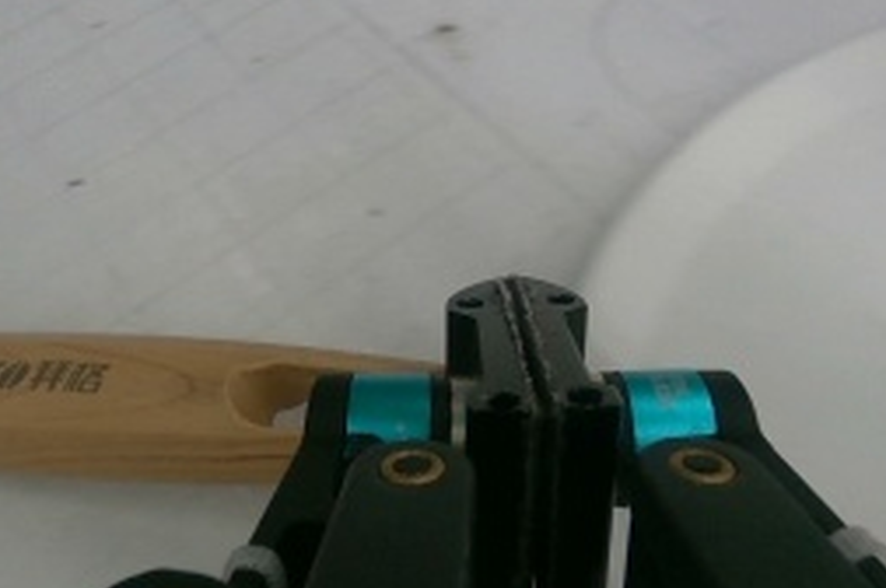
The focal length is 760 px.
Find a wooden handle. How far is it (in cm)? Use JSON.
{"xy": [127, 407], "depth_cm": 11.0}
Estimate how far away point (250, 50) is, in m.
0.18
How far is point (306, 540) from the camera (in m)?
0.07
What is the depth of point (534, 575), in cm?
8.0
